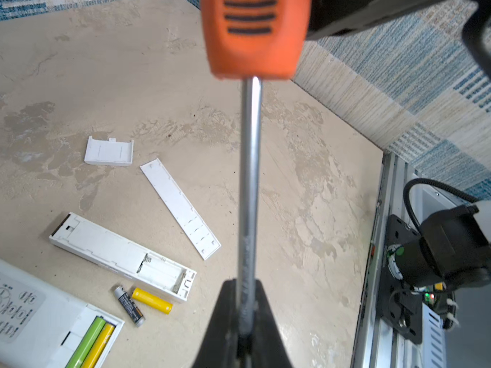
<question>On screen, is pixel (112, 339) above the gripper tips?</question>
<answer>No.</answer>
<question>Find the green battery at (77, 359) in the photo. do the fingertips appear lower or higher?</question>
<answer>In the photo, the fingertips appear higher than the green battery at (77, 359).</answer>
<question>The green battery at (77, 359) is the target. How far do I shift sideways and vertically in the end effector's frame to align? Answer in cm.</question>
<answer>To line the gripper up with the green battery at (77, 359) in its own frame, it should move 14.2 centimeters to the left and 15.6 centimeters down.</answer>
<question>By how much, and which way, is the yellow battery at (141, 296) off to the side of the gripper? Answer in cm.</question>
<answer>Roughly 10.2 centimeters to the left for the yellow battery at (141, 296).</answer>
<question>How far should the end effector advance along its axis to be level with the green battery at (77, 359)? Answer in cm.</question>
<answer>Something like 5.3 centimeters.</answer>
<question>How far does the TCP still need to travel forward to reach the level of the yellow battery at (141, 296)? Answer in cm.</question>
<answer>Approx. 10.3 centimeters.</answer>
